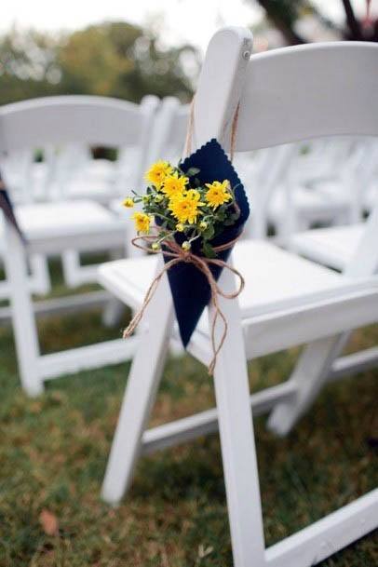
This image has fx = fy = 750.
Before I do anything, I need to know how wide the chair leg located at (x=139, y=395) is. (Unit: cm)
4.4 centimeters
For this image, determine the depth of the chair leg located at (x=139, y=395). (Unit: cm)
114.0 centimeters
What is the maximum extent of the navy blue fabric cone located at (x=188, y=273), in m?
0.250 meters
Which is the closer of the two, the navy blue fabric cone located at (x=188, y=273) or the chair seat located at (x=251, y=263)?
the navy blue fabric cone
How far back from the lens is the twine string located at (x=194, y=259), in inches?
36.0 inches
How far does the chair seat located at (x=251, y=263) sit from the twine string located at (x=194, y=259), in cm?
29.9 centimeters
